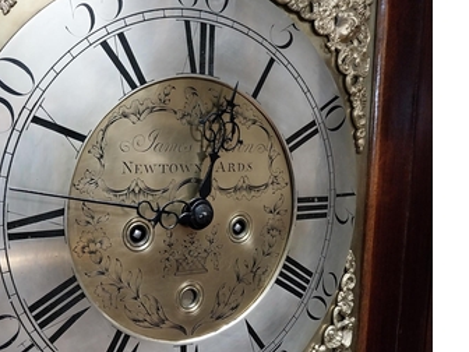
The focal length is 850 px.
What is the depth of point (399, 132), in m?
0.58
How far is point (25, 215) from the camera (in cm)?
45.2
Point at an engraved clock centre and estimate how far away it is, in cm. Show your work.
Position in the image: (180, 210)
Endpoints: (152, 338), (208, 78)
Size in pixels = √((208 − 152)² + (338 − 78)²) = 266 px
Physical size ≈ 15.6 cm
Depth = focal length × physical size ÷ size in pixels = 850 × 15.6 ÷ 266 = 49.8 cm
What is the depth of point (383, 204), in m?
0.58
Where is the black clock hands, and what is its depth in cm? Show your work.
Position in the image: (141, 207)
Endpoints: (10, 187), (184, 215)
Size in pixels = √((184 − 10)² + (215 − 187)²) = 176 px
Physical size ≈ 10.3 cm
Depth = focal length × physical size ÷ size in pixels = 850 × 10.3 ÷ 176 = 49.7 cm
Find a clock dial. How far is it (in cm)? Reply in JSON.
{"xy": [152, 201], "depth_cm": 48.8}
